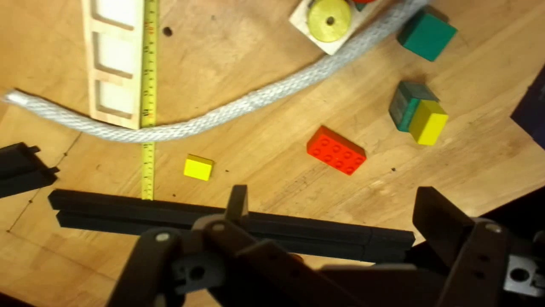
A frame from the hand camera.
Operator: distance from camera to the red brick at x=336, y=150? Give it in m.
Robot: around 0.356 m
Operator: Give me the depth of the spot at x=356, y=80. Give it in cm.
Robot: around 32.7 cm
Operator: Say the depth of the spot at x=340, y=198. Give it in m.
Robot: around 0.428 m
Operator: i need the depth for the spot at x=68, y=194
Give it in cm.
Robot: around 44.2 cm
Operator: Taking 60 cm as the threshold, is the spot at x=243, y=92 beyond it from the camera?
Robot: nope
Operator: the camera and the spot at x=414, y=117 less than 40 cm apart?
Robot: yep
